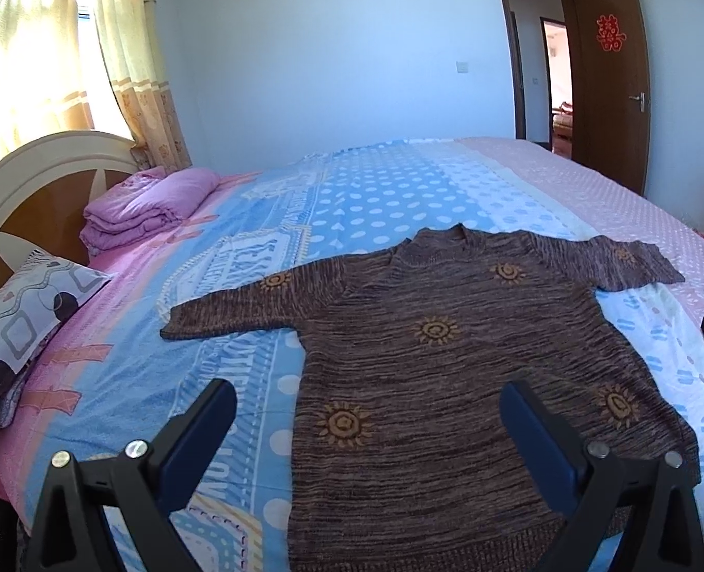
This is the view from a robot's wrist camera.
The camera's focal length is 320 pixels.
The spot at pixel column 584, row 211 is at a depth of 2 feet.
